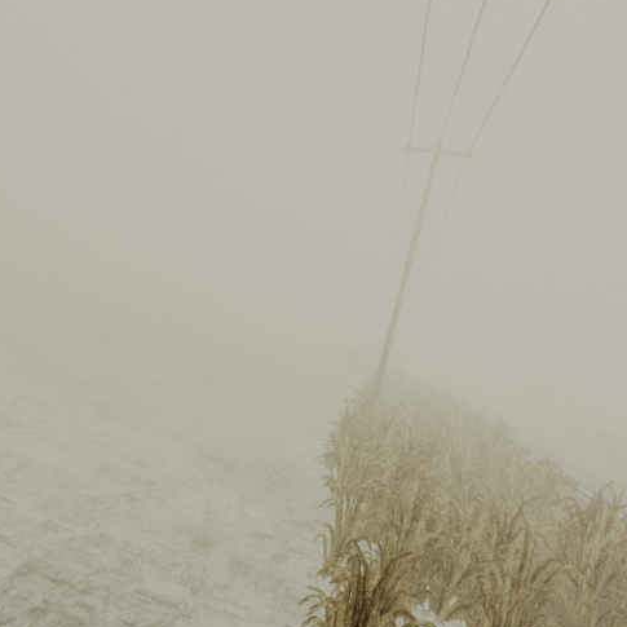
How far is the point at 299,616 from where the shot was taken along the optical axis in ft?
16.5

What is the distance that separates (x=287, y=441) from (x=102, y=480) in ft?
19.1

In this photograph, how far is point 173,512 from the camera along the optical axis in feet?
20.6

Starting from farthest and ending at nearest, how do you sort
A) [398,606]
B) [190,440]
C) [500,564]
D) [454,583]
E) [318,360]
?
[318,360] > [190,440] > [454,583] > [500,564] > [398,606]

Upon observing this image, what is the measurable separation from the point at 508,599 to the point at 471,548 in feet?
2.10

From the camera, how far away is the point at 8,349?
11.4m

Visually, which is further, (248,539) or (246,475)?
(246,475)

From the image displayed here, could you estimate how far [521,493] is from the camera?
9.73m

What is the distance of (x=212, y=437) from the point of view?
9.96 m

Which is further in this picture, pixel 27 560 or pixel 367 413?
pixel 367 413

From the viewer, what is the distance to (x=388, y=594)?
11.2ft

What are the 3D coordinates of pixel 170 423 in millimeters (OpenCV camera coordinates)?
(-3384, 2581, 9923)

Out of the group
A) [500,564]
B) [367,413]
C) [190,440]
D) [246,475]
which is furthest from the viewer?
[367,413]

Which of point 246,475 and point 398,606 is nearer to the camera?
point 398,606

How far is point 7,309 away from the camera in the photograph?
53.9 feet

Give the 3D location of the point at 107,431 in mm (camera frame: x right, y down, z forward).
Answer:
(-4065, 2318, 8342)

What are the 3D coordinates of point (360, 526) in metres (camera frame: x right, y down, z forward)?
(0.61, 2.78, 5.55)

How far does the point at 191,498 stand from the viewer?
6879 millimetres

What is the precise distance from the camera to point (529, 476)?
32.1 ft

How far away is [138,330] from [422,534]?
20035mm
